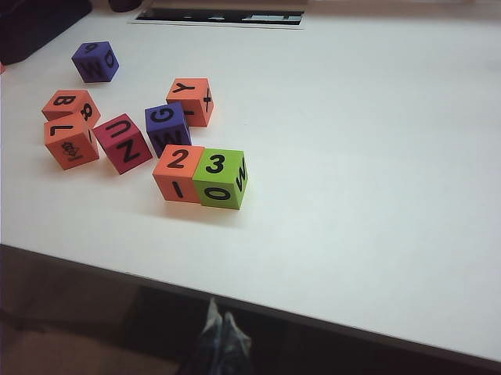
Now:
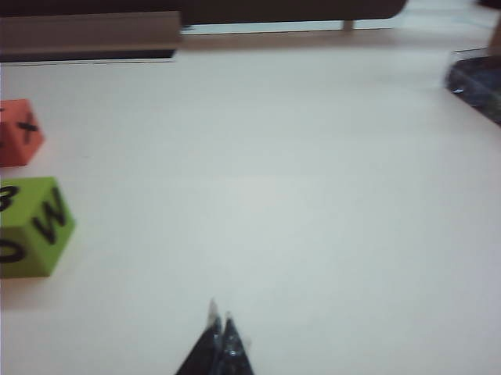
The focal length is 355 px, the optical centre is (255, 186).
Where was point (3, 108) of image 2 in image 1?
[194, 87]
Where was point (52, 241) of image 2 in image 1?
[240, 190]
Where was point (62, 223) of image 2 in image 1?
[244, 178]
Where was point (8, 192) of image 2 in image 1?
[218, 159]
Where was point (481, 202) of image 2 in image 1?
out of view
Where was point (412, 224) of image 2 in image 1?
[480, 210]
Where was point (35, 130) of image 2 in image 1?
[210, 100]
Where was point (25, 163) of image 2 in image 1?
[206, 125]
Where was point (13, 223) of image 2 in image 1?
[228, 181]
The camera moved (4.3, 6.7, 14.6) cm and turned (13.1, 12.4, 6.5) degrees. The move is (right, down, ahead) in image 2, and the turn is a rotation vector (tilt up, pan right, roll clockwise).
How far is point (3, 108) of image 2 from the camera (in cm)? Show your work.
In image 1: (194, 87)
Lens distortion: small
Without the rotation = (194, 87) rotated by (-13.1, -12.4, -6.5) degrees = (107, 179)
Parallax in x = 107 - 3 = 104 px
Pixels from centre = 107 - 255 = -148 px
Depth = (focal length * move right - pixels from centre * move ahead) / parallax = (355 * 4.3 - (-148) * 14.6) / 104 = (1526.5 - (-2160.8)) / 104 = 3687.3 / 104 = 35.5 cm
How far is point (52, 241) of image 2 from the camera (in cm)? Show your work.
In image 1: (240, 190)
Lens distortion: small
Without the rotation = (240, 190) rotated by (-13.1, -12.4, -6.5) degrees = (165, 281)
Parallax in x = 165 - 52 = 113 px
Pixels from centre = 165 - 255 = -90 px
Depth = (focal length * move right - pixels from centre * move ahead) / parallax = (355 * 4.3 - (-90) * 14.6) / 113 = (1526.5 - (-1314)) / 113 = 2840.5 / 113 = 25.1 cm
